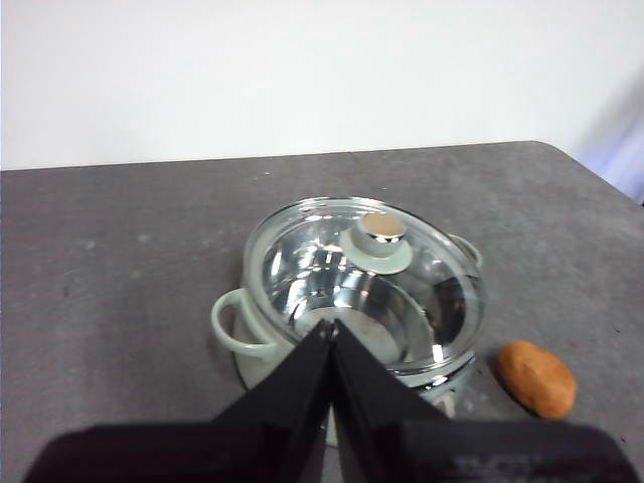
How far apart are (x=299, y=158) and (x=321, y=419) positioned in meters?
0.79

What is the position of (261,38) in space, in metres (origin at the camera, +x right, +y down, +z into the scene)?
(-0.107, -0.319, 0.718)

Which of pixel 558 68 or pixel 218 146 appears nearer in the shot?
pixel 218 146

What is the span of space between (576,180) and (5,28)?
1.07 m

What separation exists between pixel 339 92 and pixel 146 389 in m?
0.61

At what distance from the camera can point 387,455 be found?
6.3 centimetres

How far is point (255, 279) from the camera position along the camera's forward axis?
0.41 meters

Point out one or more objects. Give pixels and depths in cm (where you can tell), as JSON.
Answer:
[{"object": "lid", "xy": [364, 277]}, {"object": "potato", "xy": [537, 376], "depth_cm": 49.8}, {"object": "pot", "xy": [352, 302], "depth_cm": 56.6}]

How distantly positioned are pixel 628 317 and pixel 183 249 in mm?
649

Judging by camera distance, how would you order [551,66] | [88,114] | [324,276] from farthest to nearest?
[551,66] > [88,114] > [324,276]

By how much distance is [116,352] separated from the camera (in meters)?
0.48

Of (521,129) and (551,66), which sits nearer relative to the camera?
(551,66)

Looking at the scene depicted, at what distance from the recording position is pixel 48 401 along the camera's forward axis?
16.93 inches

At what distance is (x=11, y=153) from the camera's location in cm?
67.6

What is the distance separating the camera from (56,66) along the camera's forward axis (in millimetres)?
628

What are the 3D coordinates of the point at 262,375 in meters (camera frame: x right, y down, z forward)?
(-0.060, 0.119, 0.405)

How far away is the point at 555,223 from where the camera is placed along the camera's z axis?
2.791 ft

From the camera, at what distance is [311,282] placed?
1.763 feet
